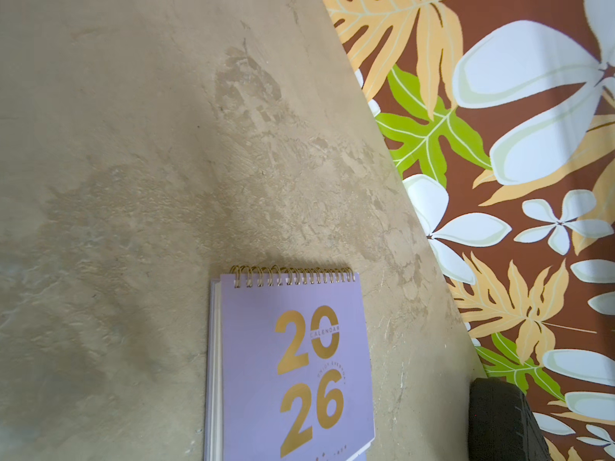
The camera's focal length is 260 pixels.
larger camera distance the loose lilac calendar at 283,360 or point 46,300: the loose lilac calendar at 283,360
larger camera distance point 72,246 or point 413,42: point 413,42
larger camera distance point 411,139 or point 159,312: point 411,139
